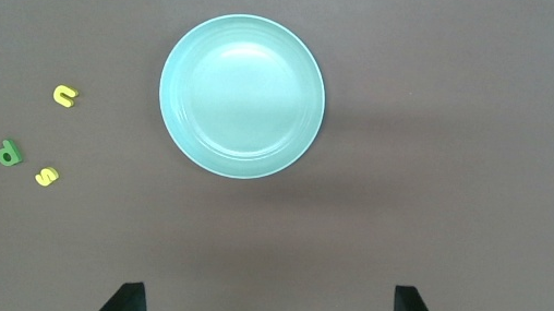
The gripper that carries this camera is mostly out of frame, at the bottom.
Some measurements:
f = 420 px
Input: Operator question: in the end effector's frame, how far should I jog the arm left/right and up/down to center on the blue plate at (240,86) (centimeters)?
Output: left: 6.3 centimeters, then up: 8.6 centimeters
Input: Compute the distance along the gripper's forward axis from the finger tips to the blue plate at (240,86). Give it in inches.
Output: roughly 14.8 inches
